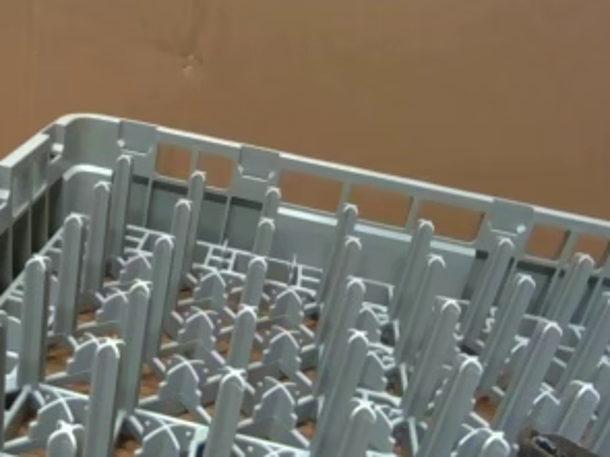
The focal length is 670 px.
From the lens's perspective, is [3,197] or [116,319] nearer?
[3,197]

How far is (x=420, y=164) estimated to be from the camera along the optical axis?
0.58 m

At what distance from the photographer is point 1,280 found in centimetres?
39.1

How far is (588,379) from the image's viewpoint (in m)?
0.46

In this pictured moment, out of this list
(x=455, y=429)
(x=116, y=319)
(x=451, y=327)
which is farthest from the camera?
(x=116, y=319)

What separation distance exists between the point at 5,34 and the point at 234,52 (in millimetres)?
213

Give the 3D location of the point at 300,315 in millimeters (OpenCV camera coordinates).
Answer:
(-5, 59, 462)

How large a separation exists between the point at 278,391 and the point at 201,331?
69mm

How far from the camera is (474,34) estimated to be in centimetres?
54.5

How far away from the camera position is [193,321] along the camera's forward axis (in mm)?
408

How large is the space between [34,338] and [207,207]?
0.657 ft

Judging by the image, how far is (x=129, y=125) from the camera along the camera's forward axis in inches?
19.18

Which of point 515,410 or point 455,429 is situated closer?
point 455,429

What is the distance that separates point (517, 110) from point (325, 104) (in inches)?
5.93

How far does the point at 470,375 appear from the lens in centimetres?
31.9

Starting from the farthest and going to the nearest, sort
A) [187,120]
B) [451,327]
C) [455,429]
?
[187,120]
[451,327]
[455,429]

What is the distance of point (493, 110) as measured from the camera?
0.56m

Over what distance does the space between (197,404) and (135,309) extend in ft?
0.24

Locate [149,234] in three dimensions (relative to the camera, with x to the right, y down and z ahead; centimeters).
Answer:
(-12.0, 0.5, 50.8)

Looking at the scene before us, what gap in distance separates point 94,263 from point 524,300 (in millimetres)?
288

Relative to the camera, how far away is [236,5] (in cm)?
55.1

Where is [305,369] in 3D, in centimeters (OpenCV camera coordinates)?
(-0.2, 8.9, 43.1)

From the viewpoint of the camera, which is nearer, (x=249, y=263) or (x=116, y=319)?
(x=116, y=319)
